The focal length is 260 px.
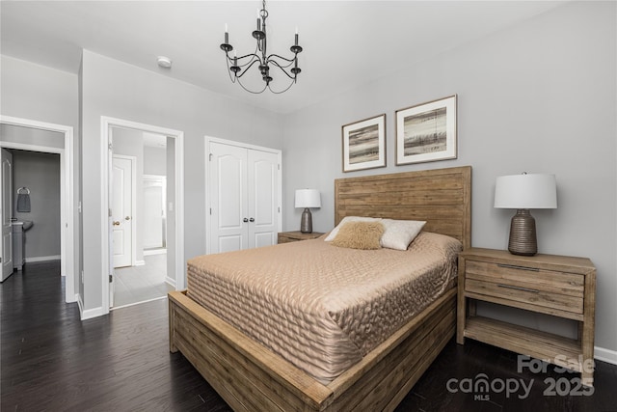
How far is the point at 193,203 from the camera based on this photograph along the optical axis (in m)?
3.44

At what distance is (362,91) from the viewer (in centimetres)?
338

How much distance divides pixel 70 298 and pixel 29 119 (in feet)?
6.81

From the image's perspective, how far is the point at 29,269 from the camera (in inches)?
182

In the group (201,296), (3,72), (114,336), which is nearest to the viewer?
(201,296)

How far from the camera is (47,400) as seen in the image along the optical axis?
150 centimetres

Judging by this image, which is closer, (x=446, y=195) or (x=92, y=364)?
(x=92, y=364)

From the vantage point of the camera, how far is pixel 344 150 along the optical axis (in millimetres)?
3555

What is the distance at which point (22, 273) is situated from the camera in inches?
170

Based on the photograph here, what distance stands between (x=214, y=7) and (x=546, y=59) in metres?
2.72

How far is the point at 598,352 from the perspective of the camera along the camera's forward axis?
1.91 m

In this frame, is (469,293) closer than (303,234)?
Yes

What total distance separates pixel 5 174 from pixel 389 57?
5827 millimetres

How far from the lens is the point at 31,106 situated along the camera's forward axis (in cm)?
282

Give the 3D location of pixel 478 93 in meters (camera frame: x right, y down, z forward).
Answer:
(1.61, -1.07, 2.44)

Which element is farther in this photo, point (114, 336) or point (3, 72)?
point (3, 72)

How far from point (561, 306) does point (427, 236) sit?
972 millimetres

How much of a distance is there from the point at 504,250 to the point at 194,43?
3.50 metres

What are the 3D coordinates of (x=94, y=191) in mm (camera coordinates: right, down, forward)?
(-2235, -151, 2697)

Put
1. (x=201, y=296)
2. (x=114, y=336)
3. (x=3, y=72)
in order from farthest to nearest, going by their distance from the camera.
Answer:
(x=3, y=72) > (x=114, y=336) > (x=201, y=296)

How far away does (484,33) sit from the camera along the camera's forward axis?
2.37m

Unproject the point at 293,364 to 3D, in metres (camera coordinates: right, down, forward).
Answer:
(-0.07, 0.69, 1.12)

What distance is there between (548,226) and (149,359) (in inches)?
129
